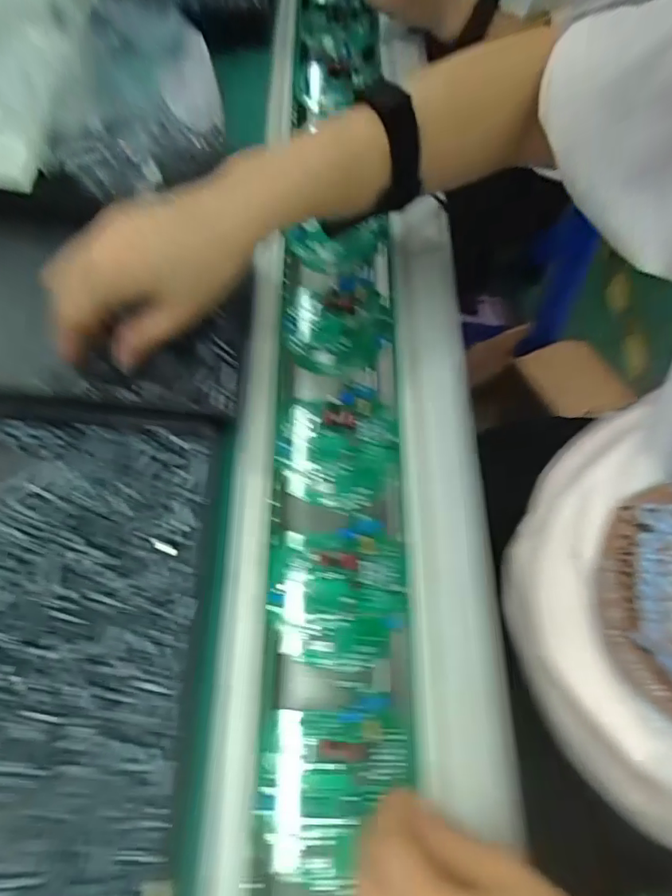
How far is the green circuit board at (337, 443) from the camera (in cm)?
36.6
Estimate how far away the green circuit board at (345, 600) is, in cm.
32.5
